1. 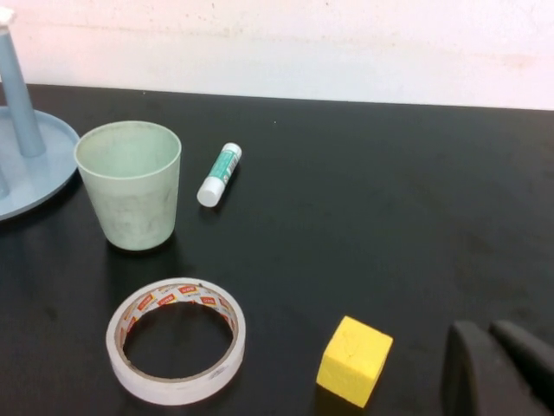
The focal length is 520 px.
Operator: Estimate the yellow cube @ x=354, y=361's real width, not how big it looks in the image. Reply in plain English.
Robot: The true width of the yellow cube @ x=354, y=361 is 0.037 m.
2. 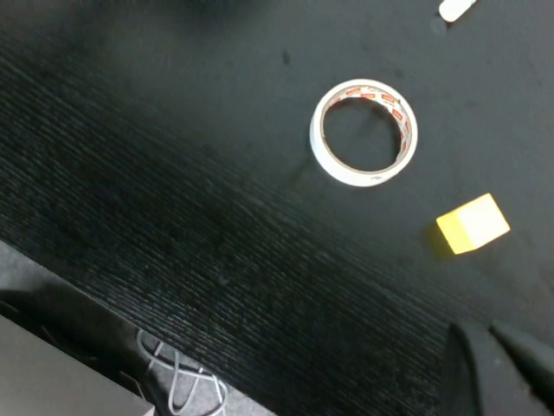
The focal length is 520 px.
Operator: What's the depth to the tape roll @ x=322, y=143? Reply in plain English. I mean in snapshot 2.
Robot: The distance between the lens and the tape roll @ x=322, y=143 is 0.447 m.
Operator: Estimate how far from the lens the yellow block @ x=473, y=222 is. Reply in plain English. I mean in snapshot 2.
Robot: The distance between the lens and the yellow block @ x=473, y=222 is 0.439 m.
